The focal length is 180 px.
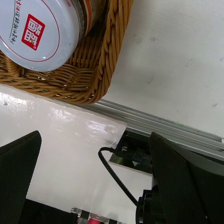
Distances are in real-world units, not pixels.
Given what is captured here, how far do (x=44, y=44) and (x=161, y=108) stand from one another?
7.68 inches

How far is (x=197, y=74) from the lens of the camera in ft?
0.729

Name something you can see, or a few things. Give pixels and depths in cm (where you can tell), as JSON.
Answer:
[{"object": "metal table-edge rail", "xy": [177, 128], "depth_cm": 29.0}, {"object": "black cable", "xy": [114, 175]}]

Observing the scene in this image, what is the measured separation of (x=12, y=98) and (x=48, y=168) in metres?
0.236

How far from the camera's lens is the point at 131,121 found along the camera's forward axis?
0.298 metres

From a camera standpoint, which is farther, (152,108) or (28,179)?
(152,108)

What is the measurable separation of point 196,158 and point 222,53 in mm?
160

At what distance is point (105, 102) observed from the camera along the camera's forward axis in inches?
11.03

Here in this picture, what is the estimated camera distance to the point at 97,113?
0.979 feet

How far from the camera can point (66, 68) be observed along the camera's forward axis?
227mm

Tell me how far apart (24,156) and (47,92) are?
0.101 m

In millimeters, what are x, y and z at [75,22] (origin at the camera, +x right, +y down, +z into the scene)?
(-22, -53, 107)

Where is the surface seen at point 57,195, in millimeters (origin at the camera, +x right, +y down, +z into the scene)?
(-186, 286, 610)

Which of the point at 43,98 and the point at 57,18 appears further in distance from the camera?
the point at 43,98

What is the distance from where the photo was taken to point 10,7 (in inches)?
4.05

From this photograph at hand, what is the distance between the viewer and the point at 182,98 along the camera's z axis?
0.819ft

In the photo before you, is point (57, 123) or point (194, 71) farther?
point (57, 123)

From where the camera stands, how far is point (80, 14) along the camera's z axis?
0.382 ft
